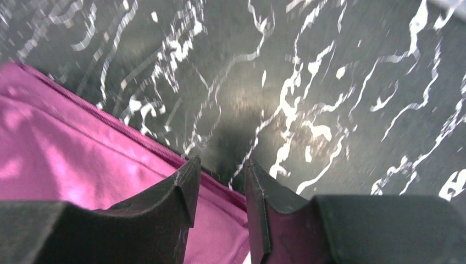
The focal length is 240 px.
**Question:** How deep is the cloth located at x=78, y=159 relative to the fingertips, in the gripper's pointing direction? (in centimeters) Just the number.
**Answer:** 3.1

**Question:** Say whether the cloth is left of the gripper.
**Answer:** Yes.

